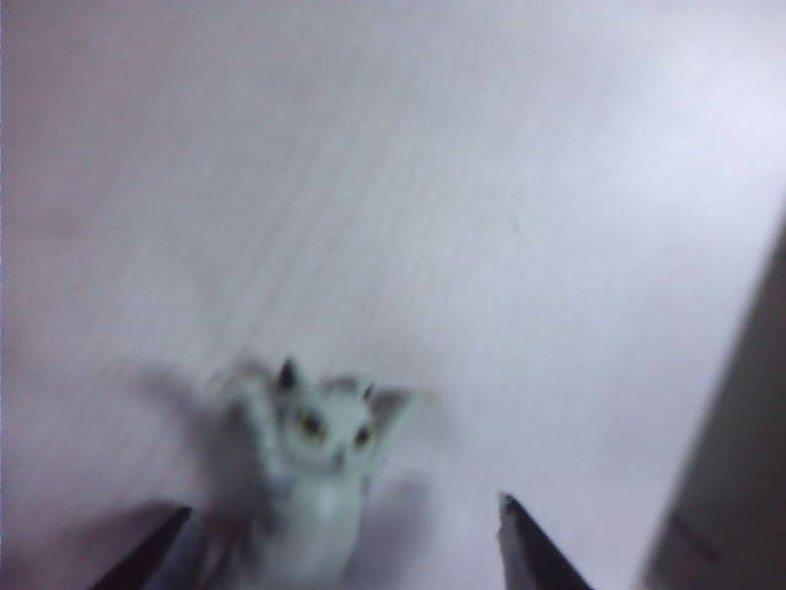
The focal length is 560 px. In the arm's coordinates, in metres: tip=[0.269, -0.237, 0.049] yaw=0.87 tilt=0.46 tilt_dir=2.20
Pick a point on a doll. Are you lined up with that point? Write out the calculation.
Doll: at (313, 473)
Where the gripper would land: (348, 504)
Offset right in the picture ≈ -0.007 m
Offset up in the picture ≈ 0.006 m
Picture right, in the arm's axes = (cos(yaw), sin(yaw)) = (cos(0.87), sin(0.87)) = (0.645, 0.764)
Picture up, in the arm's axes = (-sin(yaw), cos(yaw)) = (-0.764, 0.645)
Move = offset right × picture right + offset up × picture up = -0.007 × (0.645, 0.764) + 0.006 × (-0.764, 0.645) = (-0.009, -0.001) m
New position = tip + move = (0.269, -0.237) + (-0.009, -0.001) = (0.260, -0.238) m
Distance to move = √((-0.009)² + (-0.001)²) = 0.009 m
Lined up (within 0.02 m)? 0.009 < 0.02, so yes
